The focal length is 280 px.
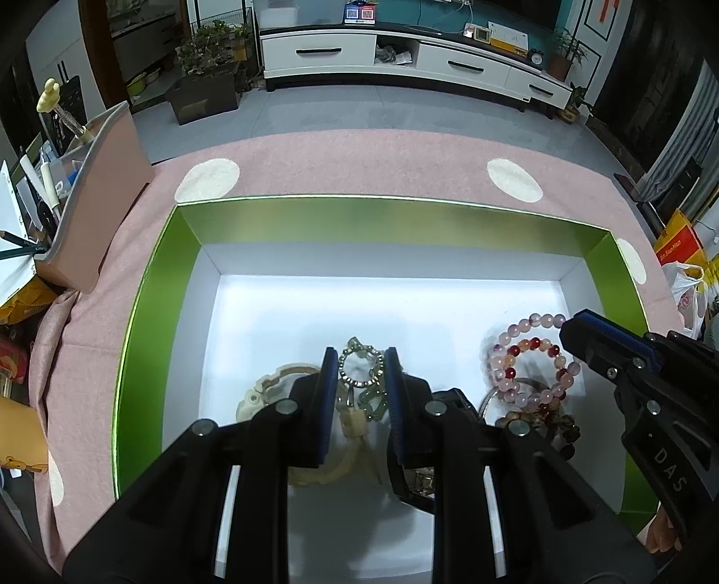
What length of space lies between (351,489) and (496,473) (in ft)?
0.31

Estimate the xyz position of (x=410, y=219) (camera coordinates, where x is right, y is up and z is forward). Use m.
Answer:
(0.025, 0.032, 0.134)

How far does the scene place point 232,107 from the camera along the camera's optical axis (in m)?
1.12

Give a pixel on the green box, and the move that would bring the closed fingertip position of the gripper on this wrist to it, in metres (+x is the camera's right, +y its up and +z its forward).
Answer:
(387,220), offset (0.014, 0.066, 0.004)

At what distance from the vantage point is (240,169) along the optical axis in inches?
9.31

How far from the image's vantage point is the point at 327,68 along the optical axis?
45.43 inches

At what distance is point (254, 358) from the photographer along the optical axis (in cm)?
15.3

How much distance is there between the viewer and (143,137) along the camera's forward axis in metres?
1.07

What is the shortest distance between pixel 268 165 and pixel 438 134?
192 millimetres

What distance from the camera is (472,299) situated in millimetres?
180

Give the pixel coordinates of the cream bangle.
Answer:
[270, 391]

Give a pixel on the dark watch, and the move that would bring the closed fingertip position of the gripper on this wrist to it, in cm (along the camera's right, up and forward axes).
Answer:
(418, 481), offset (2.9, -6.2, -2.2)

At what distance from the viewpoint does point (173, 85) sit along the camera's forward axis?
94.4 centimetres

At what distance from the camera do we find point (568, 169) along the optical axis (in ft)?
0.95

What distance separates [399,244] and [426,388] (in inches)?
3.34

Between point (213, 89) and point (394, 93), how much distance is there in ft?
3.21

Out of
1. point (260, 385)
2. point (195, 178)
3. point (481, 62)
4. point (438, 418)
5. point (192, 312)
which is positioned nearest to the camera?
point (438, 418)

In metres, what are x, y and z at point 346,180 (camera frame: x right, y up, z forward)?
(-0.012, 0.093, 0.233)

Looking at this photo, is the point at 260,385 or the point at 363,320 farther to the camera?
the point at 363,320

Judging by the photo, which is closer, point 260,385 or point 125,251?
point 260,385
